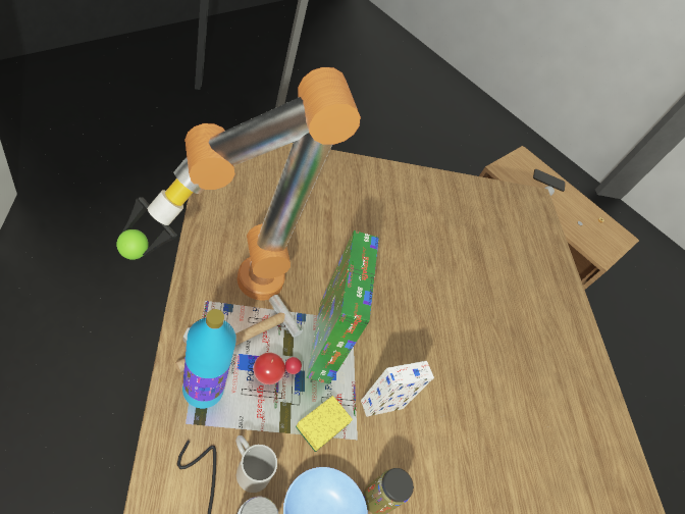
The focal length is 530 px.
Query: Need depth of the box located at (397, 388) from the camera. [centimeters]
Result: About 106.7 centimeters
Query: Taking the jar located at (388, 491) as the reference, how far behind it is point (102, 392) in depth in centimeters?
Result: About 97.8 centimeters
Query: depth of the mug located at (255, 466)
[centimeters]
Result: About 104.8 centimeters
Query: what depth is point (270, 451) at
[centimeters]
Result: About 99.9 centimeters
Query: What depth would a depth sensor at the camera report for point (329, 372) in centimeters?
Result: About 115.9 centimeters
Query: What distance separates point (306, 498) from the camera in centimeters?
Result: About 103.9 centimeters
